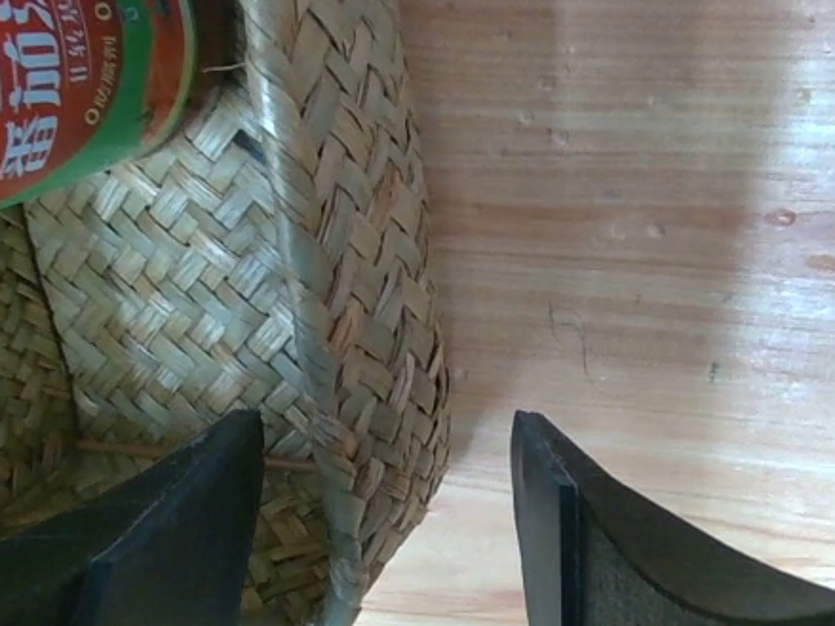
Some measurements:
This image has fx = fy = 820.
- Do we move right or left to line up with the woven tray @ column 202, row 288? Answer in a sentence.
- Relative to the end effector, the woven tray @ column 202, row 288 falls on the left.
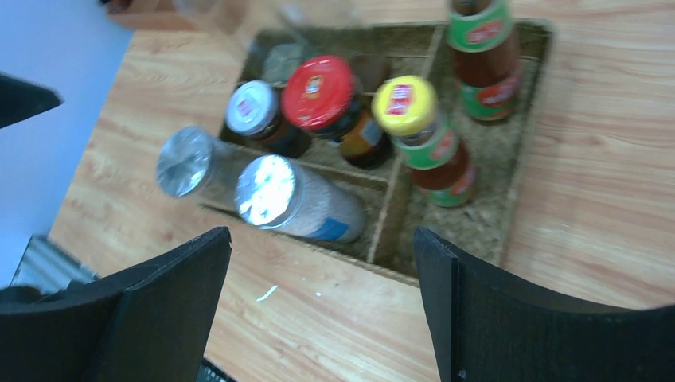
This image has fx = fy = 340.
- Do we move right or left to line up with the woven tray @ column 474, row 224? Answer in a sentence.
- Relative to the end effector, the woven tray @ column 474, row 224 falls on the right.
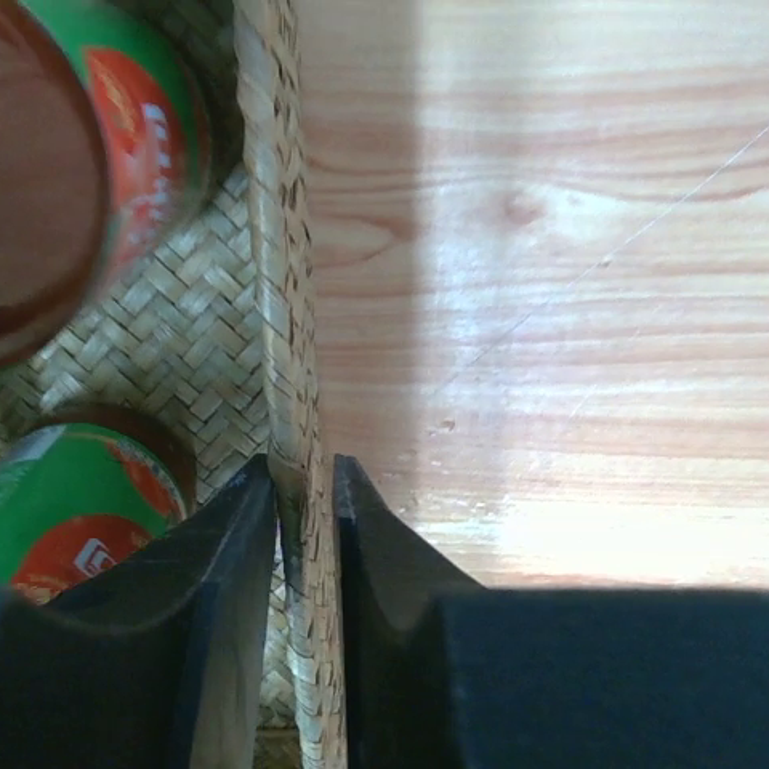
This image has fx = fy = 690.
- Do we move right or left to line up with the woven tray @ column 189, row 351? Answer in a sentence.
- Relative to the end effector, the woven tray @ column 189, row 351 falls on the left.
